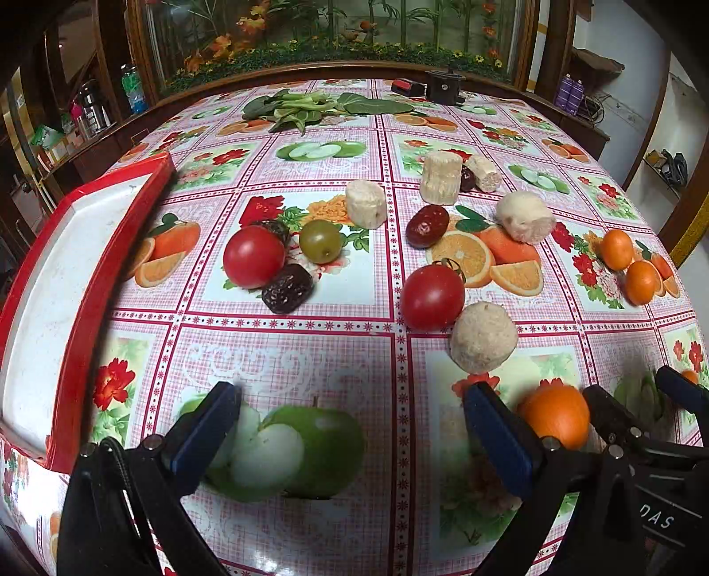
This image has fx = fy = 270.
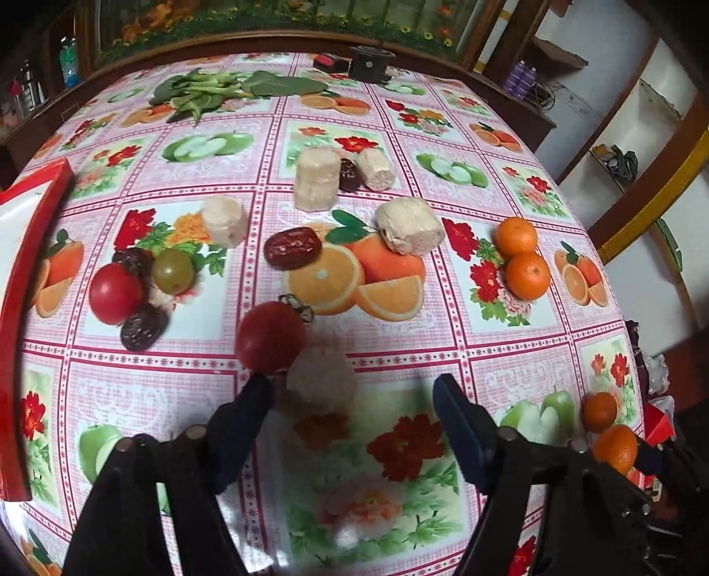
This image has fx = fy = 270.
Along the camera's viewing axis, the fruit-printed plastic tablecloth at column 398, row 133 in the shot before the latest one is 10 inches out.
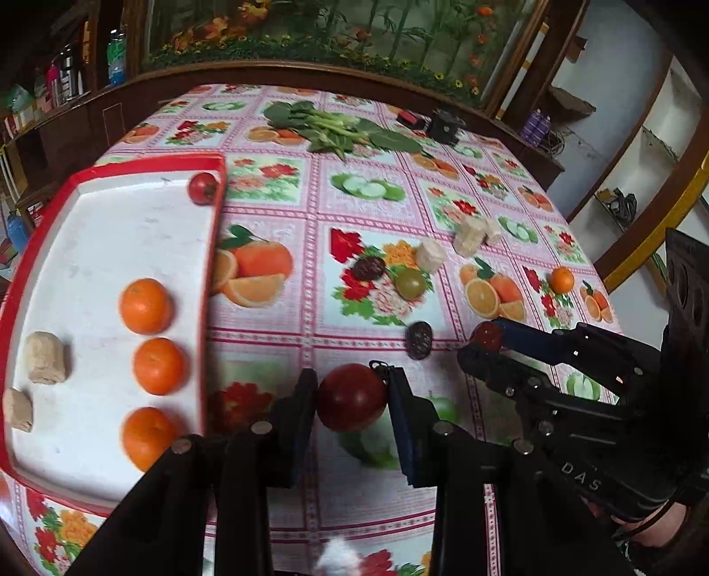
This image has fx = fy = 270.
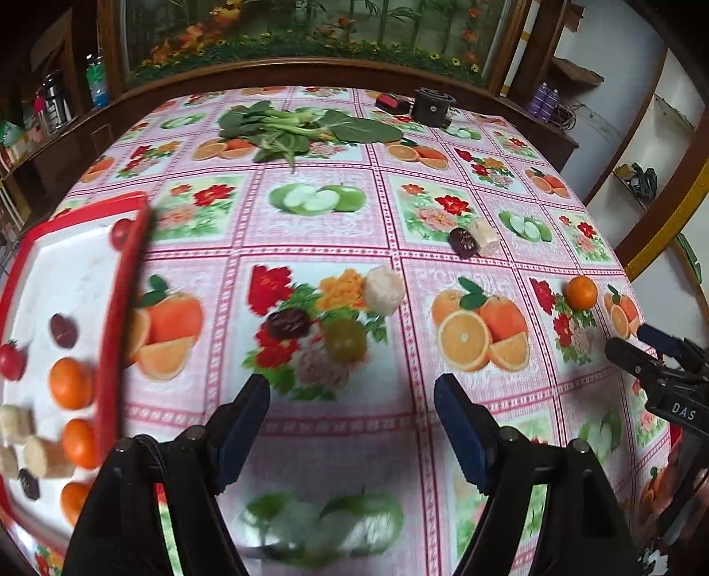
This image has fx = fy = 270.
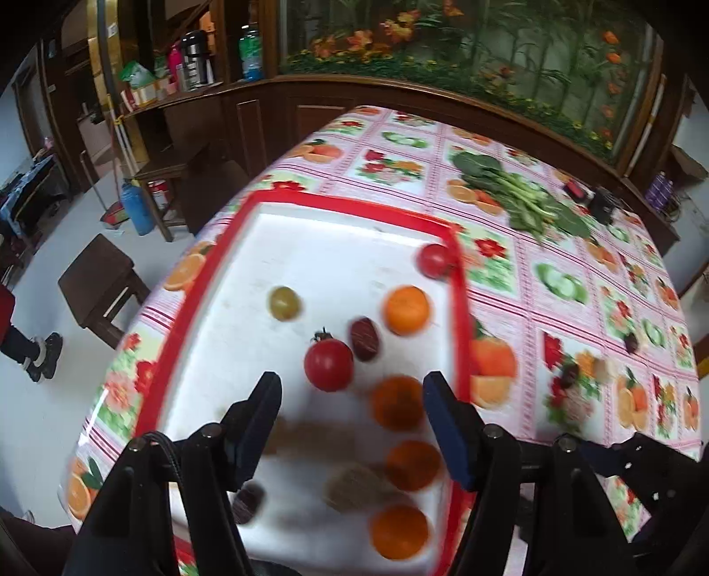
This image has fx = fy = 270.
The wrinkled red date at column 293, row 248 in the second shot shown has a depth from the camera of 5 inches.
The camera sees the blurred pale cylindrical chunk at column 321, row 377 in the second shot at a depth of 4 inches.
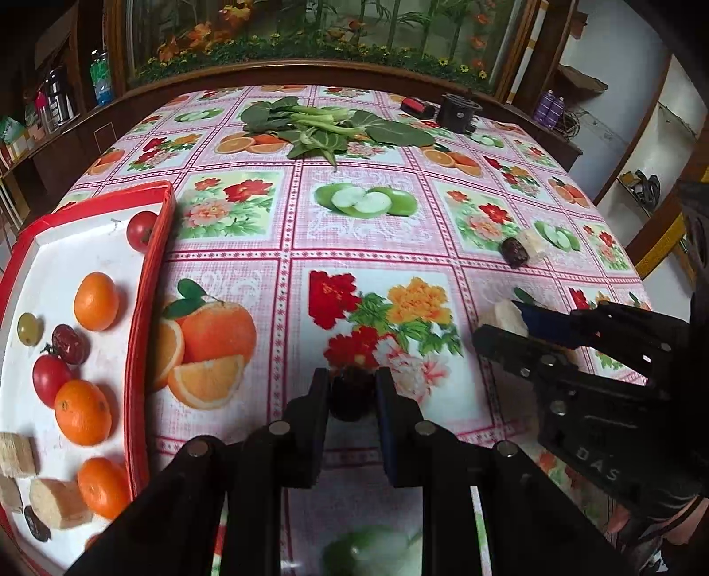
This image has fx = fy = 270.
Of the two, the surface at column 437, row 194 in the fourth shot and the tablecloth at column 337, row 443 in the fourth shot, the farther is the surface at column 437, row 194 in the fourth shot.
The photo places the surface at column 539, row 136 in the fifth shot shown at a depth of 32 inches.
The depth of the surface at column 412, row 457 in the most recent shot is 3 inches.
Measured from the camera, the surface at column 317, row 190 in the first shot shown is 7 inches away.
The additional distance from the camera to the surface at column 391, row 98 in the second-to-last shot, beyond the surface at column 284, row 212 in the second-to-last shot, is 25 inches.
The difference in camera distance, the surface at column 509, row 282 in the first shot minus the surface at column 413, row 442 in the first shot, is 2 inches.
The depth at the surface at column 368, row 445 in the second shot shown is 5 inches.
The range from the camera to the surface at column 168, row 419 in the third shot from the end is 5 inches.
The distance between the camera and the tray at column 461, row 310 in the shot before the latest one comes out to 8 inches.
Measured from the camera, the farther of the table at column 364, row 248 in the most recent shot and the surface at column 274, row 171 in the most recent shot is the surface at column 274, row 171 in the most recent shot.
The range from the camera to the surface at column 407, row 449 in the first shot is 4 inches.
